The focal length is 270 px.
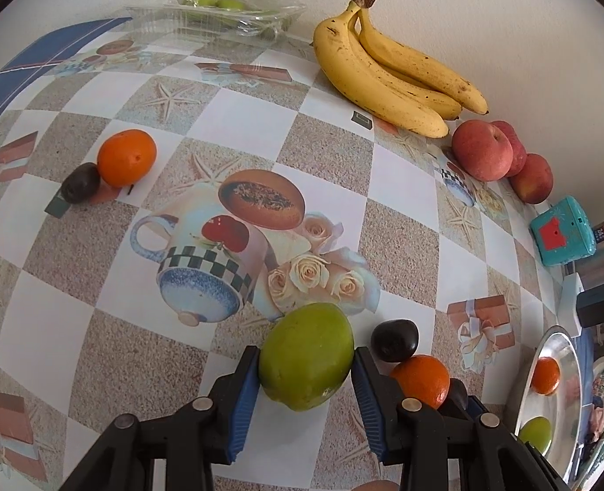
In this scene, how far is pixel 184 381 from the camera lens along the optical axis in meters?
0.11

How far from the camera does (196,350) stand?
0.12 meters

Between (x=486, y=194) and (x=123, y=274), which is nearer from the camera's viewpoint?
(x=123, y=274)

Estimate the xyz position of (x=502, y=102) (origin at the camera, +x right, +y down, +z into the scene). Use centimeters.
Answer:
(29.6, -23.0, 28.2)

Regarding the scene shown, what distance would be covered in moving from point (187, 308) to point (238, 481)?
9.2 centimetres

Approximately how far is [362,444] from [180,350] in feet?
0.36

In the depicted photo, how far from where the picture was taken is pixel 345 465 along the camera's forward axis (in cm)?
10.9

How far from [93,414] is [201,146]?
0.17m

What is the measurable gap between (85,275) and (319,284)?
13.3 centimetres

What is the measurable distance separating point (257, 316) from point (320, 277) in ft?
0.14

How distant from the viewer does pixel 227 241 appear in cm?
14.4

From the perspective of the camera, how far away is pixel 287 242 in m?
0.15

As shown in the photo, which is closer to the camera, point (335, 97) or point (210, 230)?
point (210, 230)

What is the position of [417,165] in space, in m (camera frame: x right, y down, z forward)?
(0.103, -0.075, 0.223)

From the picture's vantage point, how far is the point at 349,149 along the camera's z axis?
201 mm

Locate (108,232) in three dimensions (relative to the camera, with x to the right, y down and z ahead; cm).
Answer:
(-10.9, -1.1, 12.4)

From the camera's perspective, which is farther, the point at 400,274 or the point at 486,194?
the point at 486,194

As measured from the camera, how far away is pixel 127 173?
4.79 inches

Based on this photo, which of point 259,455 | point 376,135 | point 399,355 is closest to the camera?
point 259,455

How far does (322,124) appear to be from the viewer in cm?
20.4

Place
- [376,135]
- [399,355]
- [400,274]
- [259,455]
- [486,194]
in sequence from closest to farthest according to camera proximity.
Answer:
[259,455], [399,355], [400,274], [376,135], [486,194]

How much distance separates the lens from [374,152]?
20.9cm

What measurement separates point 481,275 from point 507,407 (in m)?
0.12
